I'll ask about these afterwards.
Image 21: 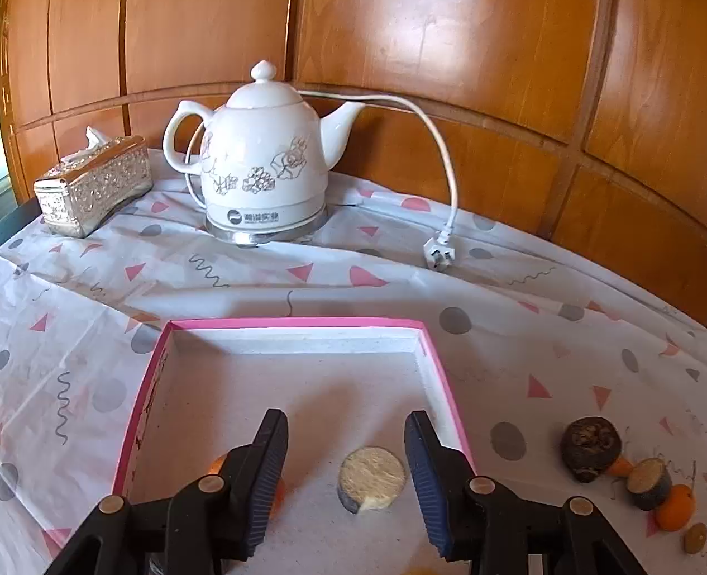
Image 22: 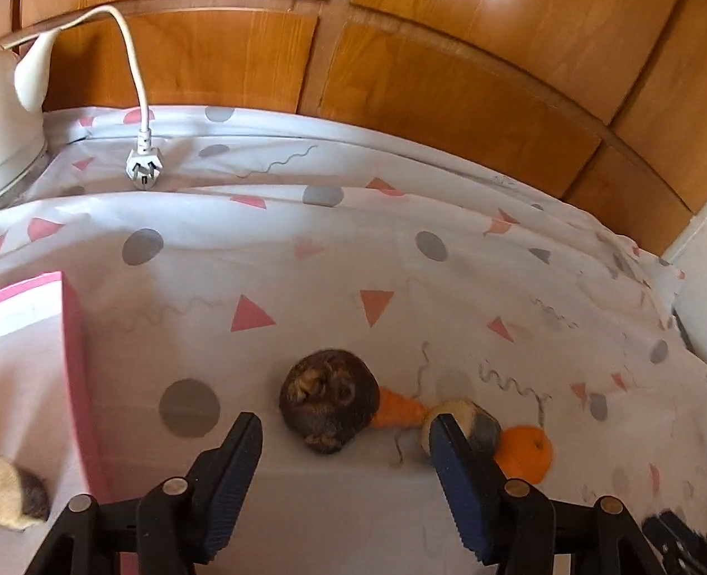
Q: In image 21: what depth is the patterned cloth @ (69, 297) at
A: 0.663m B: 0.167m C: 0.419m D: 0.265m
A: D
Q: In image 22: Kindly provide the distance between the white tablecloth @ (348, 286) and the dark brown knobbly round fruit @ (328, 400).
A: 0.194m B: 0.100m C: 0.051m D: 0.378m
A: B
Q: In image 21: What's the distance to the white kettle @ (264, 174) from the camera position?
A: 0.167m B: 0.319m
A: B
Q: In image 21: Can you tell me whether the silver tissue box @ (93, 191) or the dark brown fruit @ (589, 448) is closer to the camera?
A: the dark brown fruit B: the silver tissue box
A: A
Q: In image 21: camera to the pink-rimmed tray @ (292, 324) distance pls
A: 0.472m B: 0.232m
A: B
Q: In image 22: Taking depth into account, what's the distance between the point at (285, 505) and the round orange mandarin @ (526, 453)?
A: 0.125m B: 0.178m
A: A
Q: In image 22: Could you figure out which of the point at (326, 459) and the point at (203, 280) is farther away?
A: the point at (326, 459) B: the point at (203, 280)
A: B
